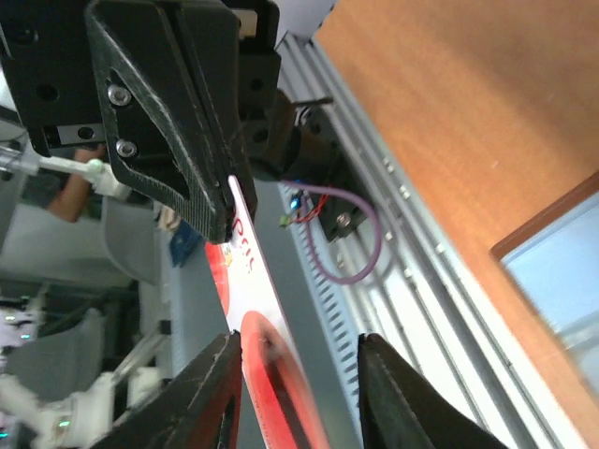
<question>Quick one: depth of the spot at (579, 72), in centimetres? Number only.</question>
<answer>26.5</answer>
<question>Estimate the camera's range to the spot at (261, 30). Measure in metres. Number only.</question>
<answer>0.159</answer>
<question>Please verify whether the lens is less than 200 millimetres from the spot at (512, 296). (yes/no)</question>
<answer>No</answer>
